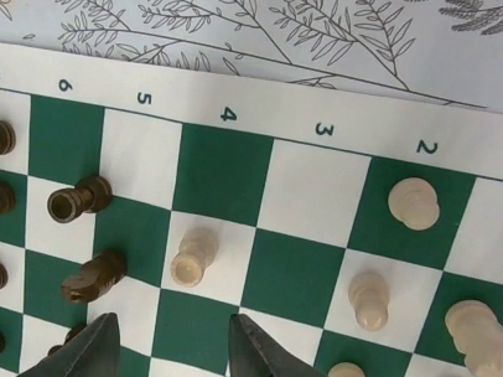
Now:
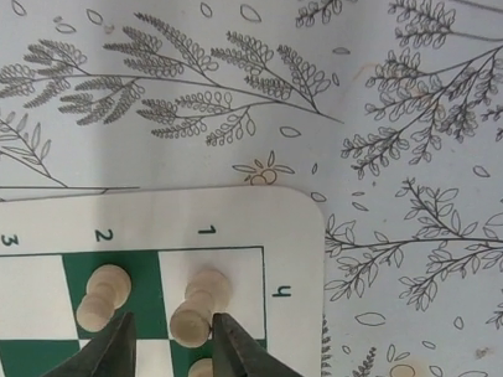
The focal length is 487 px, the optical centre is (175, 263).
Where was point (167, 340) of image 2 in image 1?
[441, 271]
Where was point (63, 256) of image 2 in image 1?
[373, 158]
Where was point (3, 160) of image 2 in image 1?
[354, 48]
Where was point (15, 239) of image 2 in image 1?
[330, 130]
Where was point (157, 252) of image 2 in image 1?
[476, 178]
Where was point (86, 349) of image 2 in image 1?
on the gripper
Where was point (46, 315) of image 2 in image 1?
[323, 215]
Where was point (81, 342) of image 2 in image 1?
[347, 252]
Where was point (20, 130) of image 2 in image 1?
[387, 22]
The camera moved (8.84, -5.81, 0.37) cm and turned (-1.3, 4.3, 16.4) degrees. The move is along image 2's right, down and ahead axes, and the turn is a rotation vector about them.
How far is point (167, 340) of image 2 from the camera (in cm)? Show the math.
In image 1: (441, 271)
Lens distortion: small
With the camera's turn undone = (441, 271) rotated by (1.3, -4.3, -16.4) degrees = (386, 192)
Parallax in x = 386 − 167 = 219 px
Pixels from centre = 386 − 175 = 211 px
Depth = (focal length × move right − pixels from centre × move ahead) / parallax = (487 × 8.84 − 211 × 0.37) / 219 = (4305.08 − 78.07) / 219 = 4227.01 / 219 = 19.3 cm
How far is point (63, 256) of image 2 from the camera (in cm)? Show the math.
In image 1: (373, 158)
Lens distortion: small
With the camera's turn undone = (373, 158) rotated by (1.3, -4.3, -16.4) degrees = (295, 104)
Parallax in x = 295 − 63 = 232 px
Pixels from centre = 295 − 175 = 120 px
Depth = (focal length × move right − pixels from centre × move ahead) / parallax = (487 × 8.84 − 120 × 0.37) / 232 = (4305.08 − 44.4) / 232 = 4260.68 / 232 = 18.4 cm
